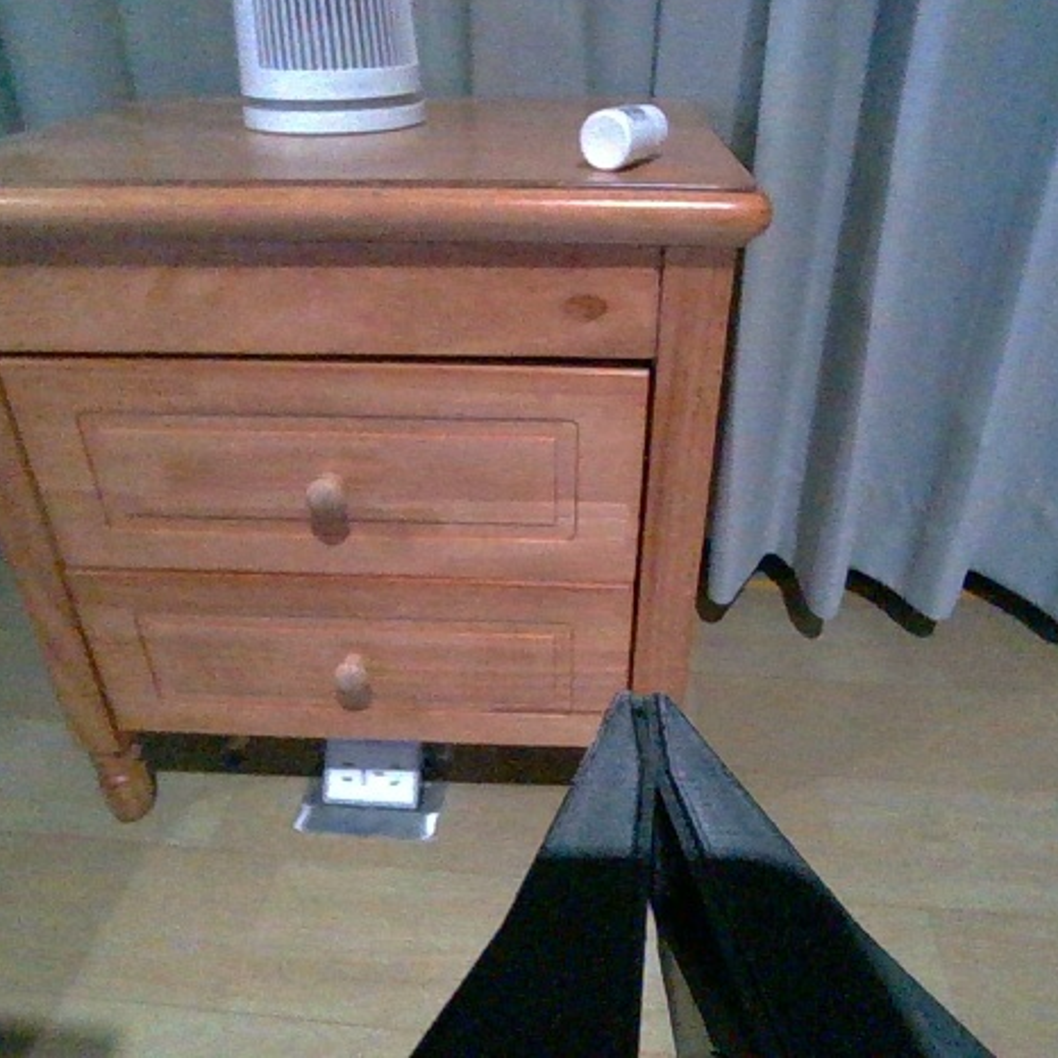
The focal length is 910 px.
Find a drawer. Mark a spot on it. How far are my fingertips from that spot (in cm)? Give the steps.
Where the fingertips would meet: at (632, 727), depth ≈ 10.0 cm
Drawer: at (169, 466), depth ≈ 55.7 cm
Forward = object depth − fingertip depth = 55.7 − 10.0 = 45.7 cm
Right of the fingertips ≈ -25.0 cm
Down from the fingertips ≈ -5.8 cm
Distance = √(forward² + right² + down²) = √(45.7² + (-25.0)² + (-5.8)²) = 52.4 cm
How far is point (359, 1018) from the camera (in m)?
0.613
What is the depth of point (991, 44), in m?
0.707
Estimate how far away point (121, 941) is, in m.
0.662
